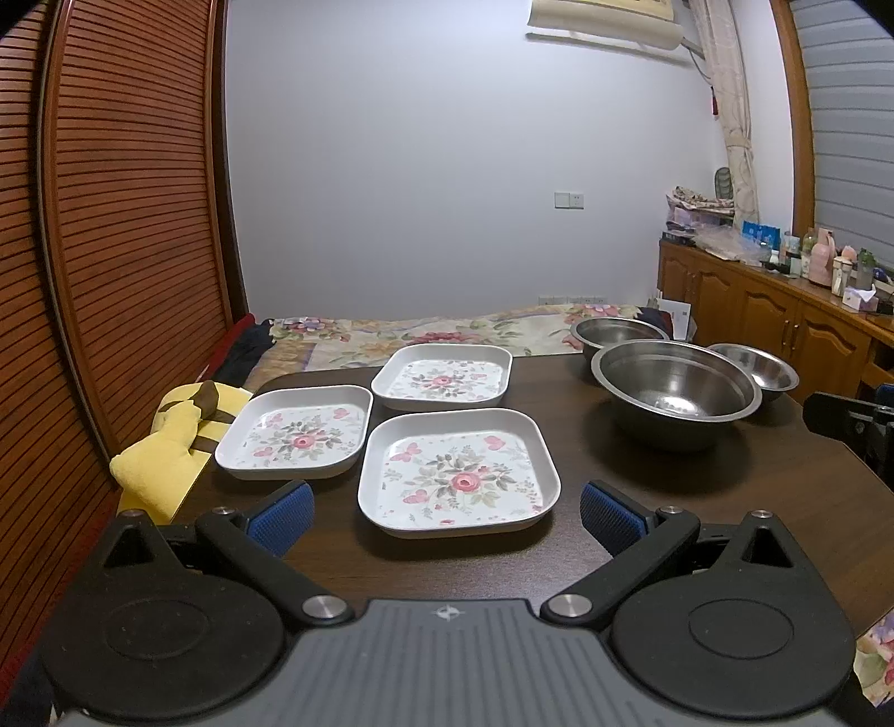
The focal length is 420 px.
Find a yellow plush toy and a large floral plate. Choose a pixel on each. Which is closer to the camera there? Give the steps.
Yellow plush toy: at (156, 470), depth ≈ 42.5 cm
Large floral plate: at (445, 473), depth ≈ 32.8 cm
Compare the depths: 32.8 < 42.5
Closer: large floral plate
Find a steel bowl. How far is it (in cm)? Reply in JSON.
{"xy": [675, 395], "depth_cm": 39.9}
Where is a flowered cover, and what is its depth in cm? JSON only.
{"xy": [308, 344], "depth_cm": 130.5}
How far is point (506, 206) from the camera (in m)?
2.03
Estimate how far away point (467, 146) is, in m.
1.88
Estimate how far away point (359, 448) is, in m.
0.34
